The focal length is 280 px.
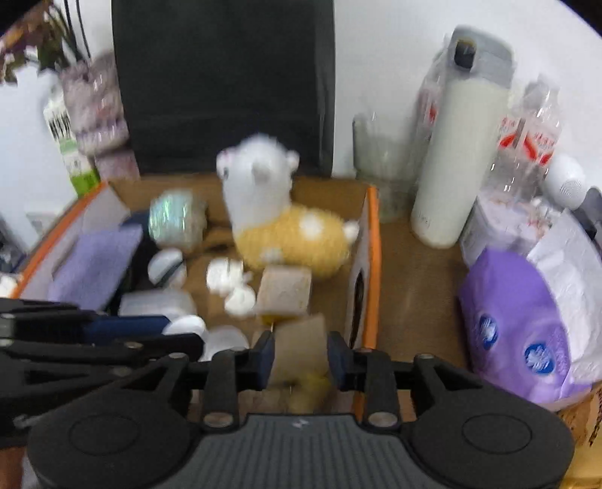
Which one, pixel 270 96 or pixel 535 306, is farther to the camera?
pixel 270 96

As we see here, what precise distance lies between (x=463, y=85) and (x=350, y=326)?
21.5 cm

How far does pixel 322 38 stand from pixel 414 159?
17.0 centimetres

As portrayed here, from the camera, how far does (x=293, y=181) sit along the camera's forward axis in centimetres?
24.6

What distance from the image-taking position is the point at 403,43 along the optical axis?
0.231 m

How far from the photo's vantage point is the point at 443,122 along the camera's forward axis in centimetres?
20.0

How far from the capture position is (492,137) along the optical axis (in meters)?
0.184

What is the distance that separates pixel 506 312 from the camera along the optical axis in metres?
0.162

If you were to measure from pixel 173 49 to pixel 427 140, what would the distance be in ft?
0.963

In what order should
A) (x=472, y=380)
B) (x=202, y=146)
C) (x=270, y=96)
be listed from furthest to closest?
(x=202, y=146)
(x=270, y=96)
(x=472, y=380)

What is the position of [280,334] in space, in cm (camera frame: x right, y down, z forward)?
(-1.6, 4.5, 19.4)

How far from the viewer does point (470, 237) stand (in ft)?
0.854

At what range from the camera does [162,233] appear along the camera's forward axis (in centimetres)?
25.0

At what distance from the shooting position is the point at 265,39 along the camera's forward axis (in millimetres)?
182

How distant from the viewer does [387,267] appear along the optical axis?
0.268 meters

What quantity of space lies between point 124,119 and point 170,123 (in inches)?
3.97

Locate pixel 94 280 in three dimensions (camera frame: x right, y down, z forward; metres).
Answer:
(-0.194, 0.009, 0.207)

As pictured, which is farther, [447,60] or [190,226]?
[190,226]

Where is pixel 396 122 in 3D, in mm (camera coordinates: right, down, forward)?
(120, -191, 310)

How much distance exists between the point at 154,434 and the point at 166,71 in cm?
32.1

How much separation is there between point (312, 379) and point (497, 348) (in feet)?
0.437

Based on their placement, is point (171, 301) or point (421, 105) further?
point (421, 105)

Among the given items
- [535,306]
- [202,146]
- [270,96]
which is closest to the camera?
[535,306]
